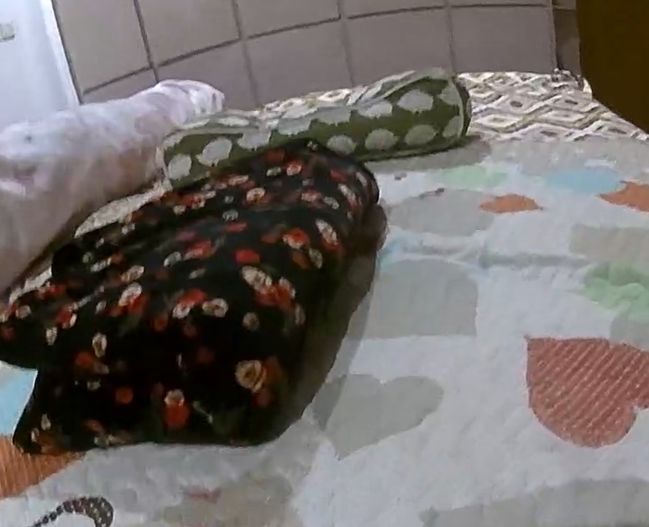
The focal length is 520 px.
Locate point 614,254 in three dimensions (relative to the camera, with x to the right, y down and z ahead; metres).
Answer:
(0.228, -0.019, 0.368)

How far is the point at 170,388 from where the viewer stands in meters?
0.266

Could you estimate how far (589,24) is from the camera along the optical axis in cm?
236.6

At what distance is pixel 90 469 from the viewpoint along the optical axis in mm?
275

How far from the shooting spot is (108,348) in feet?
0.853

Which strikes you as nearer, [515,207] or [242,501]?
[242,501]

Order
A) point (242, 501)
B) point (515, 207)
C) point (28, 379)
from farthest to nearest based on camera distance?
point (515, 207) → point (28, 379) → point (242, 501)

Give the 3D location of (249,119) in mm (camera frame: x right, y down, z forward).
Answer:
(-104, -205, 700)

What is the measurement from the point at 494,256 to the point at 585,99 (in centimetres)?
85.1

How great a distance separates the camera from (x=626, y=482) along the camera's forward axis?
18.7 centimetres

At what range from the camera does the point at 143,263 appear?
1.067 ft

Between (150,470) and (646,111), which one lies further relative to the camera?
(646,111)

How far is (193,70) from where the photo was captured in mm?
2204

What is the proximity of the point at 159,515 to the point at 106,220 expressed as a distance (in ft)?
2.026

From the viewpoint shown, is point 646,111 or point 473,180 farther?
point 646,111

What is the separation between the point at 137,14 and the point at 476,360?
2382 millimetres

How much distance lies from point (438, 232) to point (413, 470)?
10.60 inches

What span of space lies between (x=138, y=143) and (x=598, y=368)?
87.9 centimetres

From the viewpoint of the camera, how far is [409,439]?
24.1cm

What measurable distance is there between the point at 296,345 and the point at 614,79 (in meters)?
2.955

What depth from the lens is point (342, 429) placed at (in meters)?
0.258

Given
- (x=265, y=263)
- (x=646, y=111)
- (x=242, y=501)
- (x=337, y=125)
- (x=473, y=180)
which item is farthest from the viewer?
(x=646, y=111)

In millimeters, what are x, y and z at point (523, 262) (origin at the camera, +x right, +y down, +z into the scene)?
(152, -6, 379)
